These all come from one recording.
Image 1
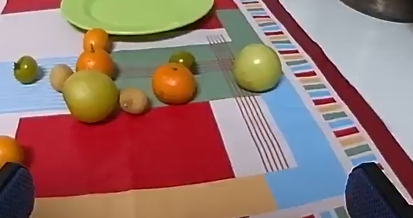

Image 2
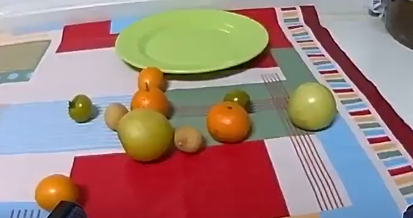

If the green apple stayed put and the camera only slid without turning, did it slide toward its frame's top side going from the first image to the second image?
Yes
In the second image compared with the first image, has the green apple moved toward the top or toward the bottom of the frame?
Toward the bottom
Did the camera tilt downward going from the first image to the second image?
No
